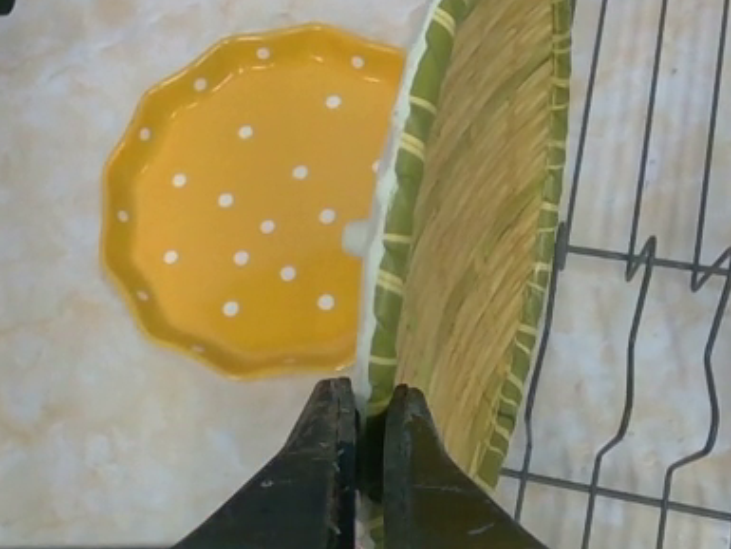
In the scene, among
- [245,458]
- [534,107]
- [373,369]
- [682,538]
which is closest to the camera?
[373,369]

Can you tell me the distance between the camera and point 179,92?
0.455m

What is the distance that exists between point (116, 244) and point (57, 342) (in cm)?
6.3

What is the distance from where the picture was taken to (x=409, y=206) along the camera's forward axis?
0.429 ft

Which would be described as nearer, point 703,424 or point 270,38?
point 703,424

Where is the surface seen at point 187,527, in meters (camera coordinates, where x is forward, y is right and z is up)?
(0.397, -0.087, -0.123)

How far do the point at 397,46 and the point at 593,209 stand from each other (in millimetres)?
144

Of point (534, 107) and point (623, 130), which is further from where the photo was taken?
point (623, 130)

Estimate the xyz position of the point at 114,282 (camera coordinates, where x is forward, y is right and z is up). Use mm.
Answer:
(417, -127, -4)

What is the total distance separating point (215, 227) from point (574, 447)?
213 millimetres

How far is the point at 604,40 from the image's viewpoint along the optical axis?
17.63 inches

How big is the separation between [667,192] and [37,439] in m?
0.347

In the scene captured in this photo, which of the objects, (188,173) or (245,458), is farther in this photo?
(188,173)

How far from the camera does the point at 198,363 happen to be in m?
0.423

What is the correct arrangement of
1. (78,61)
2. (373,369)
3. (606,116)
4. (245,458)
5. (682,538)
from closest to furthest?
(373,369)
(682,538)
(245,458)
(606,116)
(78,61)

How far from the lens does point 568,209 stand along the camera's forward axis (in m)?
0.415

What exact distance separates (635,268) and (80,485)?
297 millimetres

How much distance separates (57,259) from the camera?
45.4 cm

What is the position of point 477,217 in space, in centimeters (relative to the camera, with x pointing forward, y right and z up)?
(21.4, 2.9, 1.5)

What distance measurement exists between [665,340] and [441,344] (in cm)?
23.5

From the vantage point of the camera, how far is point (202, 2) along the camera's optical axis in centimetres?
49.6

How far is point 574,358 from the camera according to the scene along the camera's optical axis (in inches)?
15.56

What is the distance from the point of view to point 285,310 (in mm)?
415
